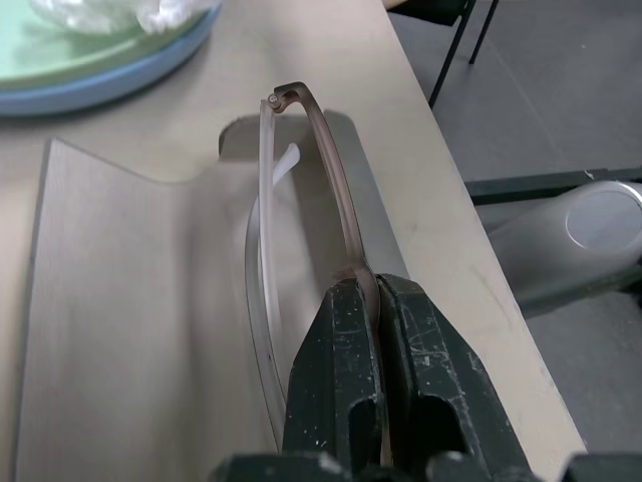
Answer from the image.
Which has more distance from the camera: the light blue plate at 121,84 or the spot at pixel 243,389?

Of the pair the spot at pixel 243,389 and the light blue plate at 121,84, the one farther out is the light blue plate at 121,84.

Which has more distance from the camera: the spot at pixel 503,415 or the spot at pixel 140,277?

Of the pair the spot at pixel 140,277 and the spot at pixel 503,415, the one farther out is the spot at pixel 140,277.

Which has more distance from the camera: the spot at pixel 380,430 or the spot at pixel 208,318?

Of the pair the spot at pixel 208,318 and the spot at pixel 380,430, the one farther out is the spot at pixel 208,318.

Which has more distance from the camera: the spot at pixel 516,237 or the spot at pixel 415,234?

Of the pair the spot at pixel 415,234 and the spot at pixel 516,237, the one farther out is the spot at pixel 516,237.

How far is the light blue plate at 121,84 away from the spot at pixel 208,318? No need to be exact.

Measured in 3D, the distance from the light blue plate at 121,84 to the spot at pixel 208,318 is 0.12 metres.

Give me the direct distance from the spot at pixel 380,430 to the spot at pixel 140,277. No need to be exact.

Going straight from the spot at pixel 380,430 to the spot at pixel 140,277 covers 0.12 metres.

